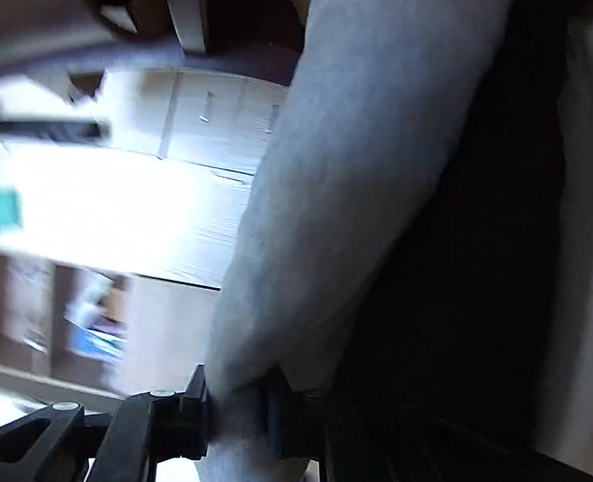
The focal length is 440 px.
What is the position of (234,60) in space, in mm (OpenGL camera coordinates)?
(-68, 214, -490)

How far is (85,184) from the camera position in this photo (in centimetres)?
123.7

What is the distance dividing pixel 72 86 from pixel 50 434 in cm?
86.0

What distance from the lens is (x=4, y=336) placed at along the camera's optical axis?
60.19 inches

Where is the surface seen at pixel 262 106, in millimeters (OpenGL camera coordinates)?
(-96, 416, -1321)

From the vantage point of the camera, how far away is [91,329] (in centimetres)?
146.5

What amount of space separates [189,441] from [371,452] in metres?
0.043

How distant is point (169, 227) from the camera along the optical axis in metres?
1.327

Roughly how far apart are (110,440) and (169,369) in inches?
57.69

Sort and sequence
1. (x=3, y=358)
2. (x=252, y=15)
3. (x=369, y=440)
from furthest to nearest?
(x=3, y=358) > (x=252, y=15) > (x=369, y=440)

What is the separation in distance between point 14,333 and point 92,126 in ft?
3.306

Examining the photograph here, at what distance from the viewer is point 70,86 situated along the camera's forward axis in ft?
2.465

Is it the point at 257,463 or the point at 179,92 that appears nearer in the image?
the point at 257,463

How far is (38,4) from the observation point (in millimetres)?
295

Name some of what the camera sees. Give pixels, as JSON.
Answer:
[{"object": "grey garment", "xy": [377, 113]}]

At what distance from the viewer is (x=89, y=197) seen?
4.099 ft

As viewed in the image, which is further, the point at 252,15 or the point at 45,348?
the point at 45,348

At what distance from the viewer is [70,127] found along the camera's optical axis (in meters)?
1.117
